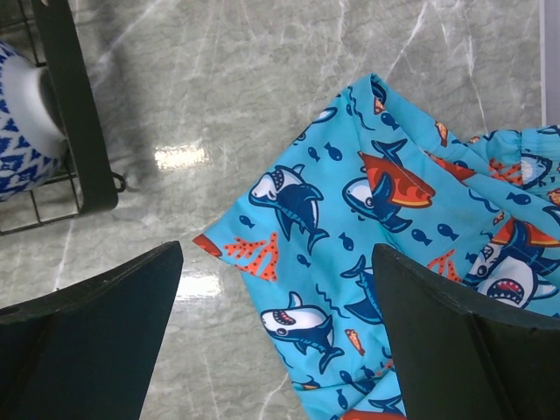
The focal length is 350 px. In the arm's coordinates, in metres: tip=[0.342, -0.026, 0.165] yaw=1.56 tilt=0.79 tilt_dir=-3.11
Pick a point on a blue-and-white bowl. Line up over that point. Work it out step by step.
Blue-and-white bowl: at (31, 137)
Where the gripper would land: (288, 217)
Gap right in the picture ≈ -0.164 m
Gap up in the picture ≈ 0.058 m
Picture right, in the arm's axes = (cos(yaw), sin(yaw)) = (cos(1.56), sin(1.56)) = (0.011, 1.000)
Picture up, in the arm's axes = (-sin(yaw), cos(yaw)) = (-1.000, 0.011)
Move = gap right × picture right + gap up × picture up = -0.164 × (0.011, 1.000) + 0.058 × (-1.000, 0.011) = (-0.060, -0.163) m
Goal = tip + move = (0.342, -0.026) + (-0.060, -0.163) = (0.282, -0.189) m
Length of the move = √((-0.060)² + (-0.163)²) = 0.174 m
Lined up before the move (within 0.02 m)? 0.174 ≥ 0.02, so no
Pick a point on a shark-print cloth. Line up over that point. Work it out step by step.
Shark-print cloth: at (376, 172)
Where the gripper would land: (288, 217)
Gap right in the picture ≈ 0.067 m
Gap up in the picture ≈ 0.036 m
Picture right, in the arm's axes = (cos(yaw), sin(yaw)) = (cos(1.56), sin(1.56)) = (0.011, 1.000)
Picture up, in the arm's axes = (-sin(yaw), cos(yaw)) = (-1.000, 0.011)
Move = gap right × picture right + gap up × picture up = 0.067 × (0.011, 1.000) + 0.036 × (-1.000, 0.011) = (-0.035, 0.067) m
Goal = tip + move = (0.342, -0.026) + (-0.035, 0.067) = (0.307, 0.041) m
Length of the move = √((-0.035)² + 0.067²) = 0.076 m
Lined up before the move (within 0.02 m)? 0.076 ≥ 0.02, so no
